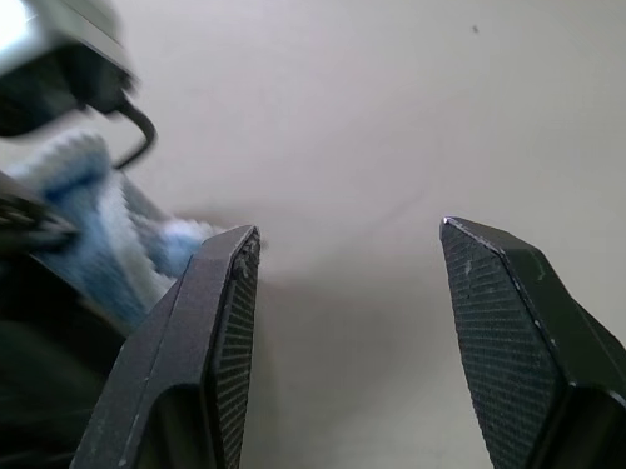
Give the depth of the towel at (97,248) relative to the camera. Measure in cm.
14.3 cm.
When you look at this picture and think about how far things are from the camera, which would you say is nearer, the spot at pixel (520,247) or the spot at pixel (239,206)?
The spot at pixel (520,247).
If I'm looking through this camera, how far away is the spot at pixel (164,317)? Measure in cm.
7.0 cm.
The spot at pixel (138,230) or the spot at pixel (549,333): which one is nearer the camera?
The spot at pixel (549,333).
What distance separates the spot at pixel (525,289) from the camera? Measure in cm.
7.1 cm.
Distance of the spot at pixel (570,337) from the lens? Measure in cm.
6.4 cm.
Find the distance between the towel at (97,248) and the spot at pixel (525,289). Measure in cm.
11.8 cm.
